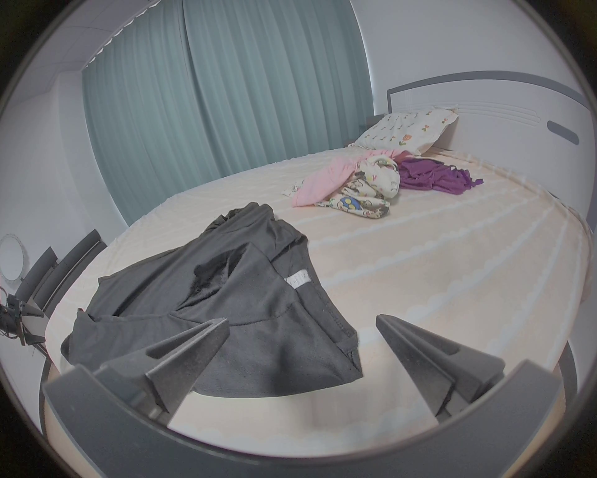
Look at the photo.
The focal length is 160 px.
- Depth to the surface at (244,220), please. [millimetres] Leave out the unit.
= 346
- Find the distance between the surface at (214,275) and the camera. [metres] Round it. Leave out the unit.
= 0.23
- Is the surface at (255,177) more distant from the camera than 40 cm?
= yes
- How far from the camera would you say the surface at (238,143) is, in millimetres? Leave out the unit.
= 1333
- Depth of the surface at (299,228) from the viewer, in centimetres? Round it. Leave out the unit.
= 30
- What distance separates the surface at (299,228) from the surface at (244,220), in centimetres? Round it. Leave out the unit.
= 13
